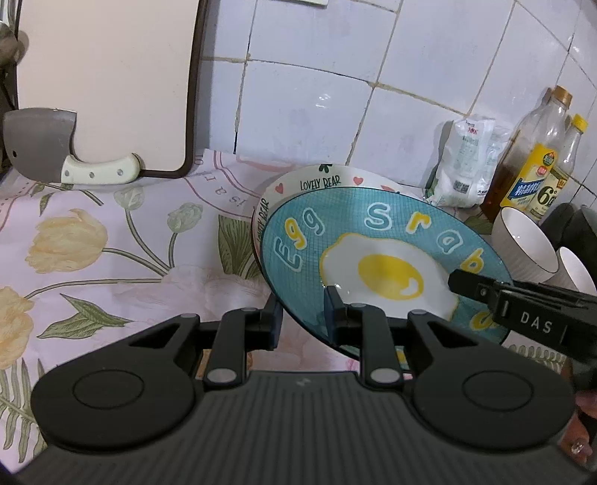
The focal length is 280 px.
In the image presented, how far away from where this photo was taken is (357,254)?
22.6 cm

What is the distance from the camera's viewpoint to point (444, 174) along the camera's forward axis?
0.34m

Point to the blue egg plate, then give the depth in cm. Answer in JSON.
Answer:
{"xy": [373, 261], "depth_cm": 22.3}

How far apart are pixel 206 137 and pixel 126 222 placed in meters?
0.15

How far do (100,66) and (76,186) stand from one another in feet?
0.46

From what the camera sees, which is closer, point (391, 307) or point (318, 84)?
point (391, 307)

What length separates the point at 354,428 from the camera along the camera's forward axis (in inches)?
1.72

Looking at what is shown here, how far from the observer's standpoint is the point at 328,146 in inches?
13.76

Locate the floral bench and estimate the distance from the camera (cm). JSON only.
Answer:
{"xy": [93, 241], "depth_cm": 20.6}

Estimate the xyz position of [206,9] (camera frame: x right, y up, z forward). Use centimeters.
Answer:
(-9.0, 21.3, 19.2)

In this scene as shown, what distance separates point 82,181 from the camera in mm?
242

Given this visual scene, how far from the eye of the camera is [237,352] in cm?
7.2

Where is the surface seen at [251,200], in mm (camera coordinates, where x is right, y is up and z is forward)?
(-52, 33, 289)

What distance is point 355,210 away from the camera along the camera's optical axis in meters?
0.25

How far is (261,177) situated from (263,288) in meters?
0.15

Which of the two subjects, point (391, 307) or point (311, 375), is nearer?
point (311, 375)

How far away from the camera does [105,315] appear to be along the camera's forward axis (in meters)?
0.17

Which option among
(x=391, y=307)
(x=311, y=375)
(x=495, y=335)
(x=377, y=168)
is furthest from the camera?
(x=377, y=168)

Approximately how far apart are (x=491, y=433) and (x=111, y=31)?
0.36 metres

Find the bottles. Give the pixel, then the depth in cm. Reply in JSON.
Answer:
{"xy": [533, 164], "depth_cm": 29.8}
